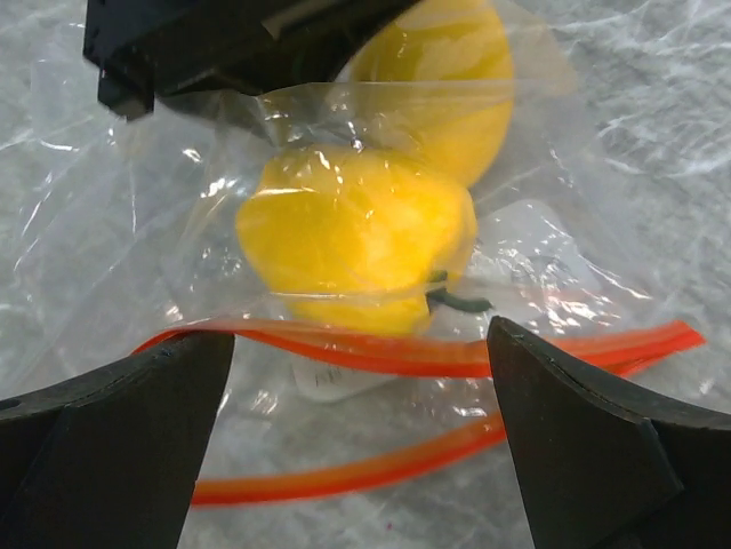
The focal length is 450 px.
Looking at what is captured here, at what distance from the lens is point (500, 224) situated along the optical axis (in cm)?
21.2

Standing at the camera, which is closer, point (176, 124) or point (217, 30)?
point (217, 30)

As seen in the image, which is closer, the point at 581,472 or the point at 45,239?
the point at 581,472

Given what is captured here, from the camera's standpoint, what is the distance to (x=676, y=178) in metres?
0.213

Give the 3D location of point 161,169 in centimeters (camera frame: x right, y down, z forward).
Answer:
(-10.6, -5.1, 22.3)

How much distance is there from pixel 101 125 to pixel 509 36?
21.5cm

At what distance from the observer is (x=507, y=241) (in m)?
0.211

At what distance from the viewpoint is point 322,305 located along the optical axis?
0.513 feet

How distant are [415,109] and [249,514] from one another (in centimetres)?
18.2

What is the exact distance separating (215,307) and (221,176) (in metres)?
0.064

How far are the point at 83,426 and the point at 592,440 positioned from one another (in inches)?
3.44

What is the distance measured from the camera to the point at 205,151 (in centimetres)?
22.4

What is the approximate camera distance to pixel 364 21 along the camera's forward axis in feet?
0.396

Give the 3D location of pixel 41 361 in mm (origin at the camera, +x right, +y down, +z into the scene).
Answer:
(-157, 42, 209)

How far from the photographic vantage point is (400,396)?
20.1 centimetres

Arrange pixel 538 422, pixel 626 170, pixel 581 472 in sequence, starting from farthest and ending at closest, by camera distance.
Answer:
pixel 626 170, pixel 538 422, pixel 581 472

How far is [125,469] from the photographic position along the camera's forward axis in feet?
0.287
